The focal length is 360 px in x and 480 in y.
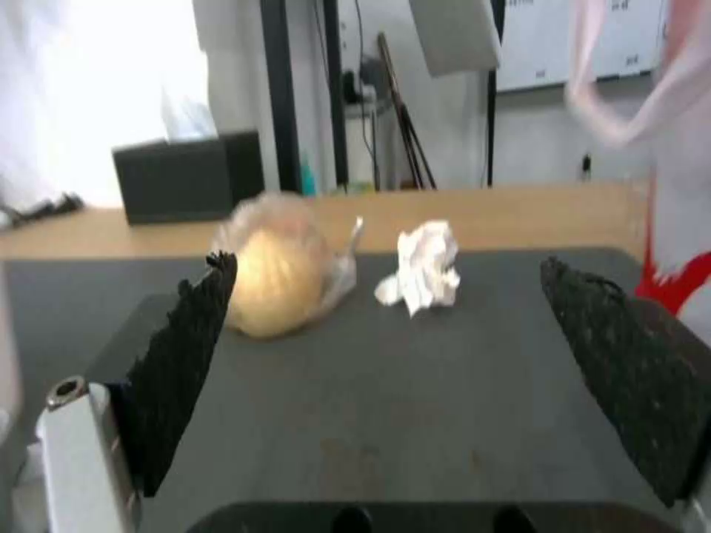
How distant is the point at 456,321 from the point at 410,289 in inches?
1.70

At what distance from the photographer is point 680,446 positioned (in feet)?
0.241

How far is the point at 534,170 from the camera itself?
2.636 metres

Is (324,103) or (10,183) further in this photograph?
(324,103)

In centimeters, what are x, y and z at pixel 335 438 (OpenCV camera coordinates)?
(-1.2, 7.3, 20.3)

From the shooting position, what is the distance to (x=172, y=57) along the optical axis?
0.646 m

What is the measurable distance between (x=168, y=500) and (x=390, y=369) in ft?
0.464

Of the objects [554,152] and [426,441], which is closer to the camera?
[426,441]

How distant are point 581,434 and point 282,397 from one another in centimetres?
17.2

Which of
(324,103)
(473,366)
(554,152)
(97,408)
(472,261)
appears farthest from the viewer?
(554,152)

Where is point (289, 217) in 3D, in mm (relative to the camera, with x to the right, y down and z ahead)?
(-57, -31, 303)

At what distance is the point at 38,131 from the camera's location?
0.737m

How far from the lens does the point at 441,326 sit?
0.286m

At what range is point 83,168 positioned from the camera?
74.1 centimetres

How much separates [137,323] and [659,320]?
0.409 ft

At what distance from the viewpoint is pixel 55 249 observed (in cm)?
54.0

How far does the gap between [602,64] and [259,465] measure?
277.7 cm

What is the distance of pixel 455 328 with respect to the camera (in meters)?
0.283

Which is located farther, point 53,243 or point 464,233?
point 53,243

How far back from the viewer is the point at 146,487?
0.256 ft

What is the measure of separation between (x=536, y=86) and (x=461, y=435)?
102.62 inches

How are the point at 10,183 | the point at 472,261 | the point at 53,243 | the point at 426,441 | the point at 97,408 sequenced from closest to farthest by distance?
the point at 97,408
the point at 426,441
the point at 472,261
the point at 53,243
the point at 10,183

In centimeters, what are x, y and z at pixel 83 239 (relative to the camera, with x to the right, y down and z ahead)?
(-43.9, -3.3, 57.1)
